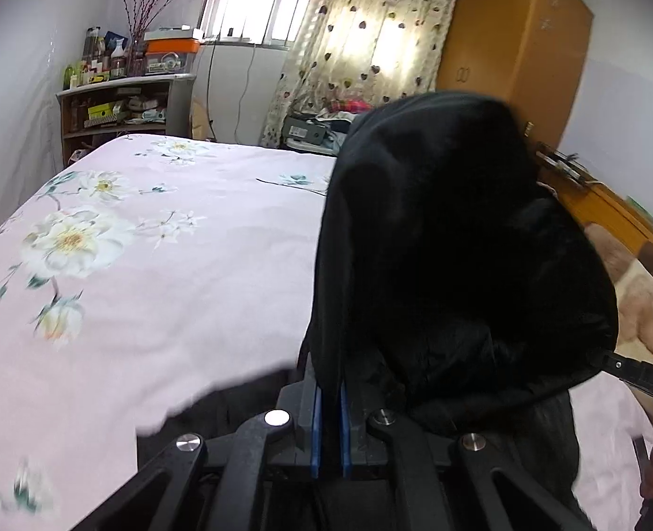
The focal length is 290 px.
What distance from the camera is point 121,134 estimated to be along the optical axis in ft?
3.517

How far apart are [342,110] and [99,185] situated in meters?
1.309

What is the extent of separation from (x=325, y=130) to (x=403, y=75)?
2.151 feet

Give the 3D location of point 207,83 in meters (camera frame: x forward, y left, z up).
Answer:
(1.349, 0.692, 1.073)

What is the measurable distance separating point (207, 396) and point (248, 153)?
2.528ft

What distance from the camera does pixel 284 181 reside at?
717 millimetres

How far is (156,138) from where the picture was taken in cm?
79.0

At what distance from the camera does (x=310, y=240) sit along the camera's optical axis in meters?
0.524

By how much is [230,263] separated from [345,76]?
1564mm

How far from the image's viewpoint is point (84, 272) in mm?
300

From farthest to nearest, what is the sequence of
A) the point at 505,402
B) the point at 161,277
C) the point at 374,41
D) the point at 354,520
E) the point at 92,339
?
1. the point at 374,41
2. the point at 161,277
3. the point at 92,339
4. the point at 505,402
5. the point at 354,520

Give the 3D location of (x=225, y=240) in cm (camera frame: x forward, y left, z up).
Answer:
(45.6, 16.6, 4.2)

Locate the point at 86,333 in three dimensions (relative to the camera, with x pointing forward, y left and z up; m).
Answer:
(0.243, 0.280, -0.073)

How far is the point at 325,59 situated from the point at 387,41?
16.25 inches

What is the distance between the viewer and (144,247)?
385 millimetres

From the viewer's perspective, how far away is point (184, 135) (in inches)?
51.48

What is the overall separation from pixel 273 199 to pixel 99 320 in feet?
1.424

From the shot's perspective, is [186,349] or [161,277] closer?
[186,349]

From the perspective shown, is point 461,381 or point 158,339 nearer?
point 461,381

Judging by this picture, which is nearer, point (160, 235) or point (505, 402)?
point (505, 402)

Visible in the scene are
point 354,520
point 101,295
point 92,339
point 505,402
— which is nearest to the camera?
point 354,520

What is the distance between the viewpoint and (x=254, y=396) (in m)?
0.267

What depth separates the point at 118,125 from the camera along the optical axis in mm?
1050
